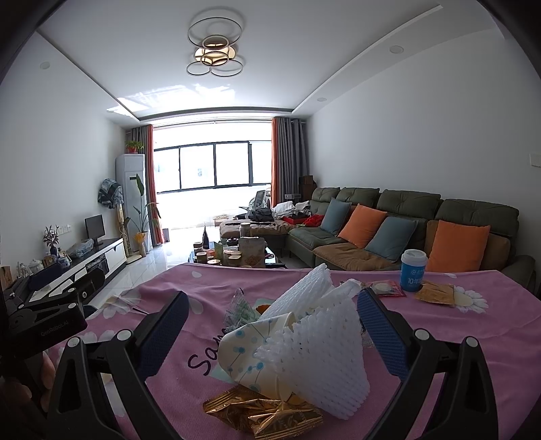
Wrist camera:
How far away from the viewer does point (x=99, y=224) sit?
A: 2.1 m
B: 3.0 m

A

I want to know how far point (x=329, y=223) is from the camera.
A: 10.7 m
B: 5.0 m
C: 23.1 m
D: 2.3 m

D

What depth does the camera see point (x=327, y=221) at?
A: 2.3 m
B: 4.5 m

A

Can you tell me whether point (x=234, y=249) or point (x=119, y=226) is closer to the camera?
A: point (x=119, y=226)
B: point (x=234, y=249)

B

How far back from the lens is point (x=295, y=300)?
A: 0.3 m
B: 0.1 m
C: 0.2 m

C

